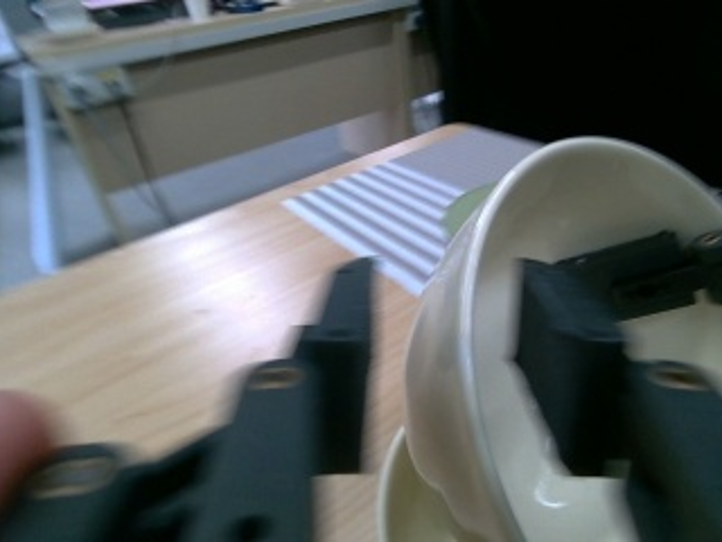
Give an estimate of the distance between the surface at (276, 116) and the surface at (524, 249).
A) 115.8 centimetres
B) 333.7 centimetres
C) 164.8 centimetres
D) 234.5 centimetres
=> C
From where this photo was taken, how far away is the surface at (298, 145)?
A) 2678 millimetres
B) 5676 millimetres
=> A
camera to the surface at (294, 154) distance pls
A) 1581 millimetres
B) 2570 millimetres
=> B
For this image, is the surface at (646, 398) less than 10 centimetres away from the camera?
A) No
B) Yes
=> B
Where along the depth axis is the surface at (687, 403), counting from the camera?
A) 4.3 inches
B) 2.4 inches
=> B
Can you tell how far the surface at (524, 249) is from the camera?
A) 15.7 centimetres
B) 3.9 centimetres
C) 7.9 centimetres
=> A
